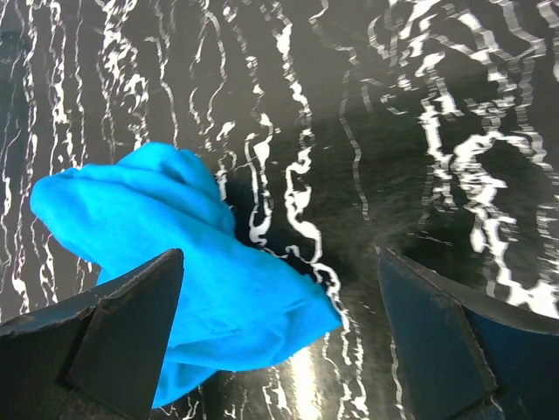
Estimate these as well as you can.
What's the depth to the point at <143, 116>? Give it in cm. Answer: 38.4 cm.
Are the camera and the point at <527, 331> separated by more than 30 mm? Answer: Yes.
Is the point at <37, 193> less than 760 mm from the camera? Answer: Yes.
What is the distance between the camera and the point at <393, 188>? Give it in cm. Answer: 26.8 cm.
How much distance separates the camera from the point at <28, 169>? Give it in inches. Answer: 17.9 in.
